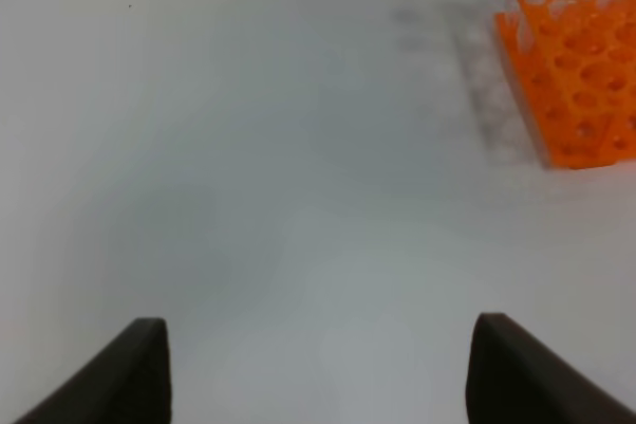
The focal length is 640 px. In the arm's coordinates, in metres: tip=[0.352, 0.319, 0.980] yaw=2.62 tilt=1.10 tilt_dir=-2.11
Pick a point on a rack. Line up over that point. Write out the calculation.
Rack: at (578, 74)
Spot straight below the gripper: below the image
Offset right in the image ≈ 0.147 m
Offset up in the image ≈ 0.216 m
Image right, in the arm's axes = (cos(yaw), sin(yaw)) = (cos(2.62), sin(2.62)) = (-0.867, 0.498)
Image up, in the arm's axes = (-sin(yaw), cos(yaw)) = (-0.498, -0.867)
Move = offset right × image right + offset up × image up = 0.147 × (-0.867, 0.498) + 0.216 × (-0.498, -0.867) = (-0.235, -0.114) m
Goal = tip + move = (0.352, 0.319) + (-0.235, -0.114) = (0.117, 0.205) m
Length of the move = √((-0.235)² + (-0.114)²) = 0.261 m
Lined up before the move (within 0.02 m)? 0.261 ≥ 0.02, so no
